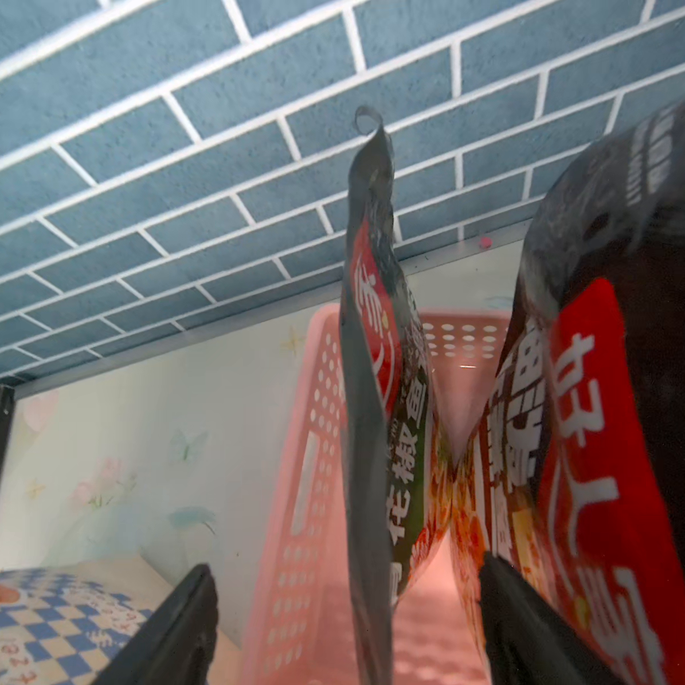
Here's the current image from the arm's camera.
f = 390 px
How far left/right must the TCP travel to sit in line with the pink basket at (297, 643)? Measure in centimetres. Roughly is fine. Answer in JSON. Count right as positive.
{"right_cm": -3}
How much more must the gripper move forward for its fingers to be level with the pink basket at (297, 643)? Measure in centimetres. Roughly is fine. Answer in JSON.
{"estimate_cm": 10}
